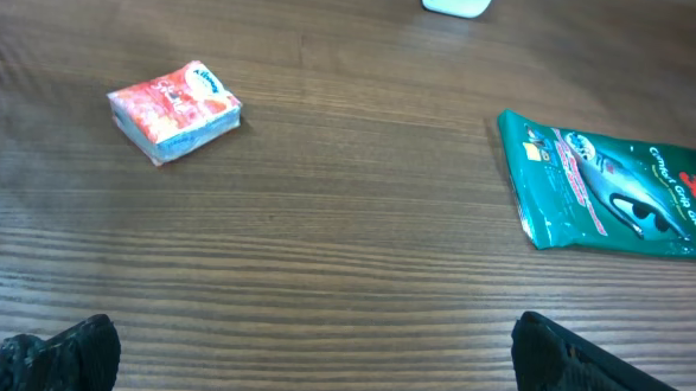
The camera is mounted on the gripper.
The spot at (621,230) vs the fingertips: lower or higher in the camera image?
In the camera image, the spot at (621,230) appears higher than the fingertips.
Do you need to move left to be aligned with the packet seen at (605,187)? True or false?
False
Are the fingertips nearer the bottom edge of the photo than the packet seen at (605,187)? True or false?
True.
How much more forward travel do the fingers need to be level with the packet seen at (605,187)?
24.9 centimeters more.
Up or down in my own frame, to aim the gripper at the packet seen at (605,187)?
You'd move down.
